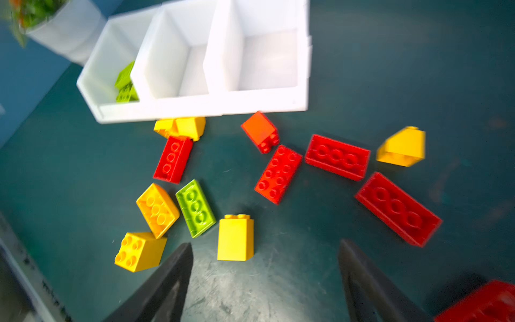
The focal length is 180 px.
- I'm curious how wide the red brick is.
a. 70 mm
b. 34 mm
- b. 34 mm
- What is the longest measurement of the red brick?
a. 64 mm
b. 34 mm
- a. 64 mm
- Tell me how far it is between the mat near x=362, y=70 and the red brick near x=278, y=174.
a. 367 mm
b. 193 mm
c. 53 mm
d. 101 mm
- b. 193 mm
